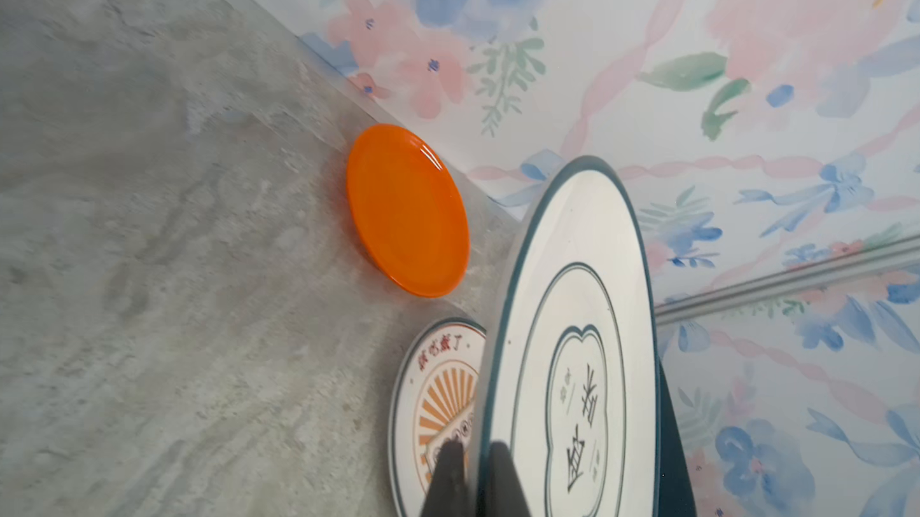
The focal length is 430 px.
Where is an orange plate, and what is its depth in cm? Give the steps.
Location: (404, 196)
Edges: (374, 126), (441, 295)
Size in the image = √((441 - 374)² + (295 - 126)²) = 182 px
Real size ≈ 14.9 cm
Depth = focal length · real size / size in the image = 430 · 14.9 / 182 = 35.2 cm
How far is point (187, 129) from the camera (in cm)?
25.2
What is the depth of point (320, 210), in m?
0.314
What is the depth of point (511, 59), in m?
0.414
